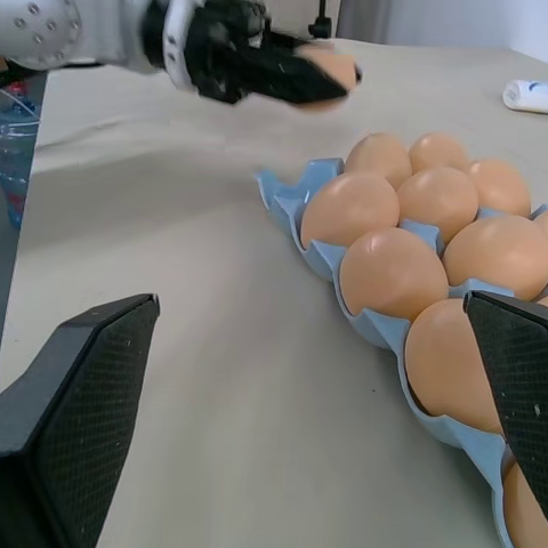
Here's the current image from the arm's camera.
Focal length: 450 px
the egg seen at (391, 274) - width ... 4.1cm
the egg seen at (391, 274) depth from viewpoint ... 17.0cm
